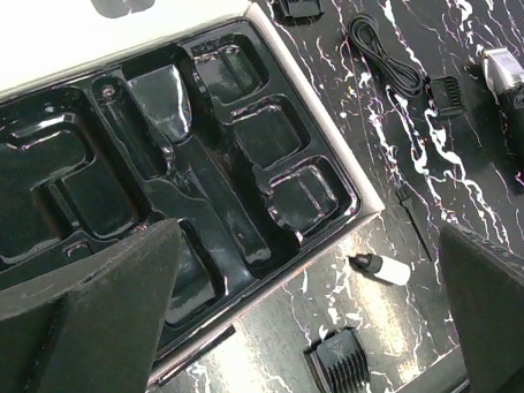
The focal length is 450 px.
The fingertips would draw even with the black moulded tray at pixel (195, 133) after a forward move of 0.162 meters.
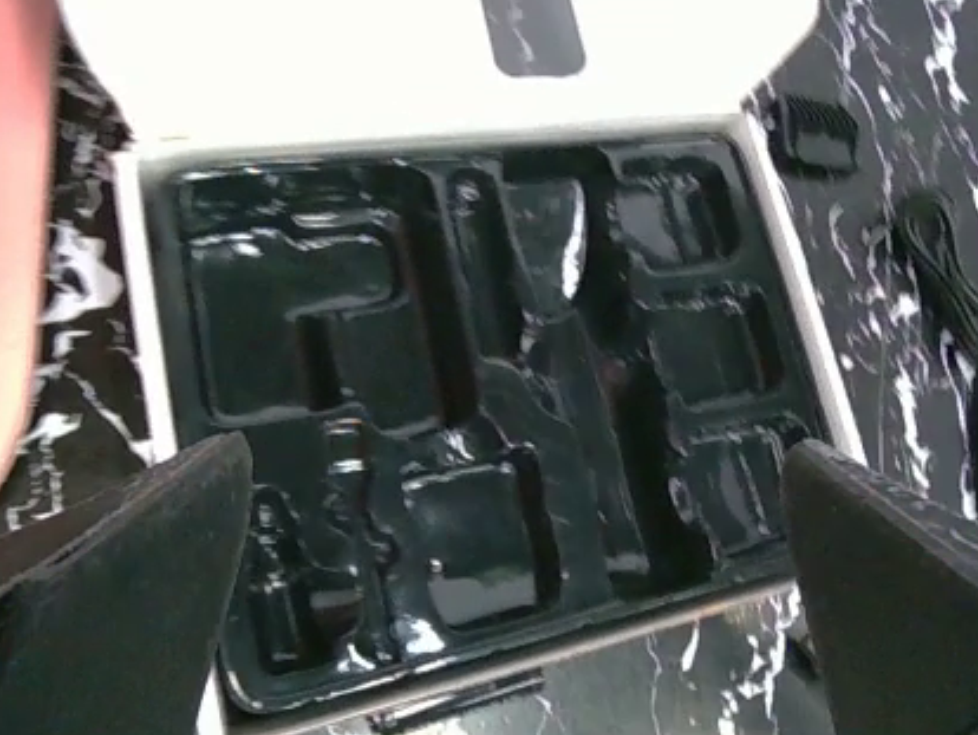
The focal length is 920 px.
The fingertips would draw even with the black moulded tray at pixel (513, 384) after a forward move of 0.138 meters.
